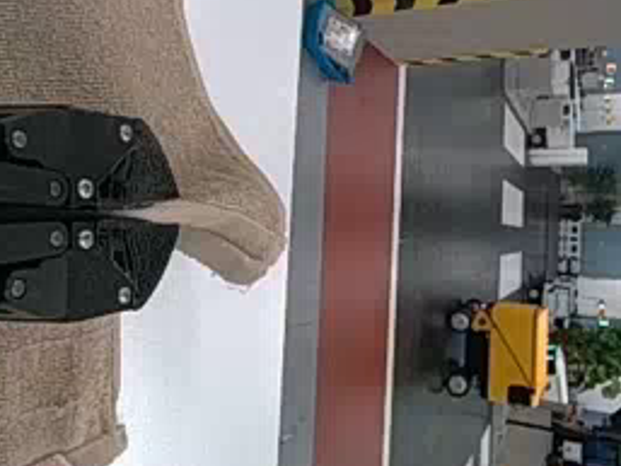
What's the distance from my viewpoint to pixel (240, 8)?
~0.39 meters.
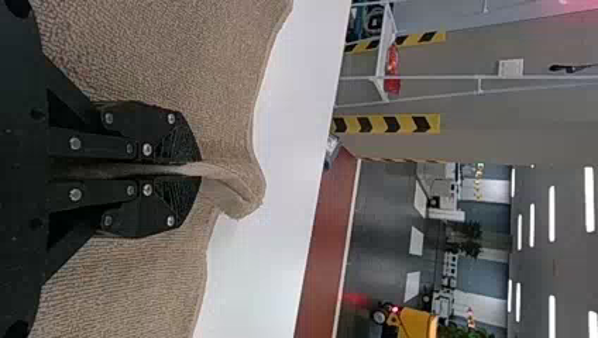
What's the distance from my viewpoint to pixel (323, 313)?
~2.61 meters.
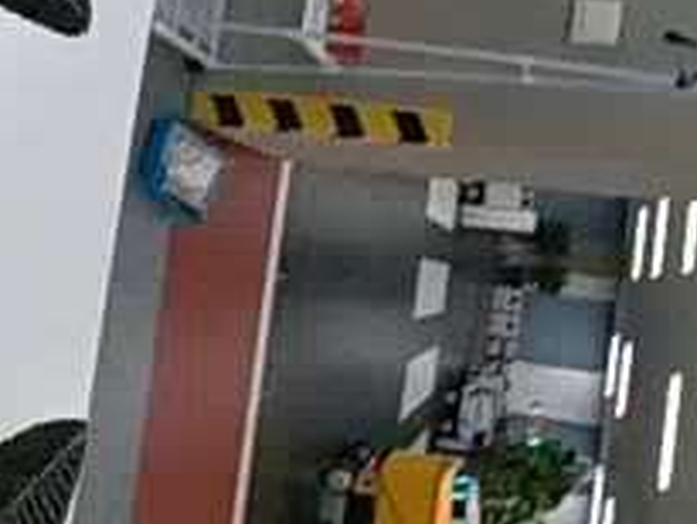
What's the distance from my viewpoint to pixel (606, 216)?
~14.23 meters.
